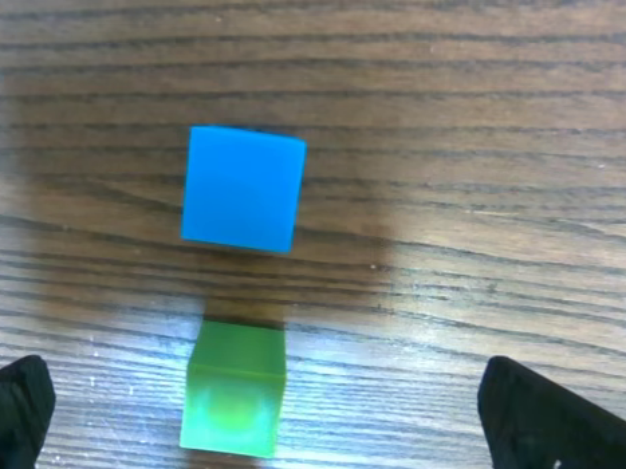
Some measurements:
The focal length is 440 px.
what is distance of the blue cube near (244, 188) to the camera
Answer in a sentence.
I'd estimate 10.1 cm.
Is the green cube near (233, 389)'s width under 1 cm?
no
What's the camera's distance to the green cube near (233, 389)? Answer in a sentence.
The depth is 11.4 cm.
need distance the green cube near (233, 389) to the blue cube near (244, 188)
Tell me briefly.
Roughly 5.2 cm in a straight line.
